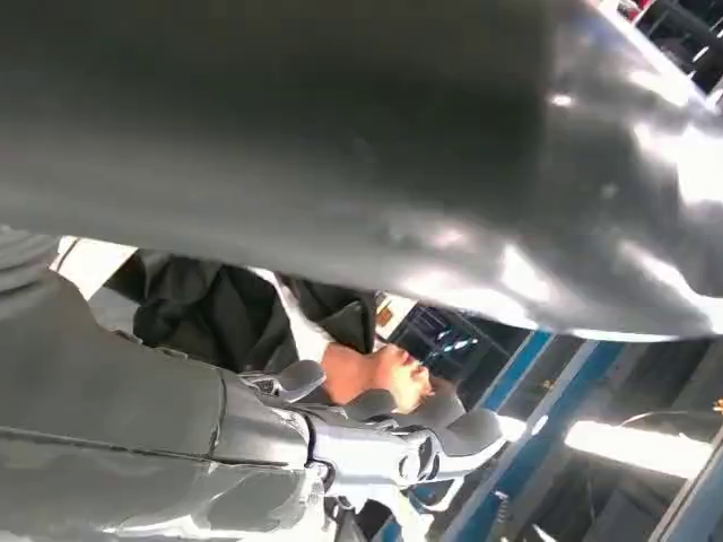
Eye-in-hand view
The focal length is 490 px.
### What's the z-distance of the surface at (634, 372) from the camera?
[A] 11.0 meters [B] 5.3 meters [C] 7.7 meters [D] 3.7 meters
[D]

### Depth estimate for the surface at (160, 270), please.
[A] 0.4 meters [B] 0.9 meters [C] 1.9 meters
[B]

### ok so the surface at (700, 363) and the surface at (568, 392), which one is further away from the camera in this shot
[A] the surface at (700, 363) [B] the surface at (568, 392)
[B]

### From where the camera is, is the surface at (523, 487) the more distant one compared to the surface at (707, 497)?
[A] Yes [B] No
[A]

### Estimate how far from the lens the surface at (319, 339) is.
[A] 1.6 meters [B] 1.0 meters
[B]

